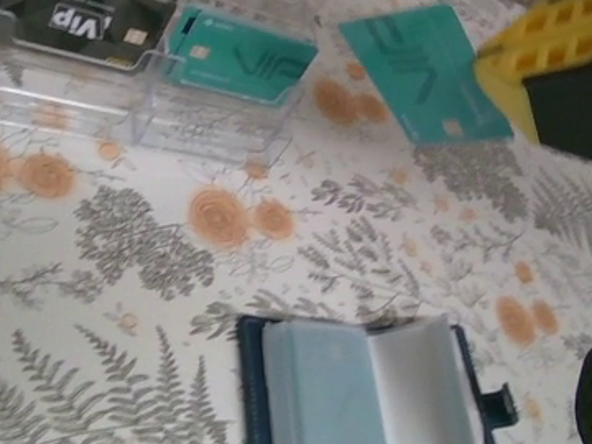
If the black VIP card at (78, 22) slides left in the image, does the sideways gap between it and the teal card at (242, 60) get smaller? No.
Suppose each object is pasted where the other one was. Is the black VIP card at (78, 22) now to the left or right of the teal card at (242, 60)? Right.
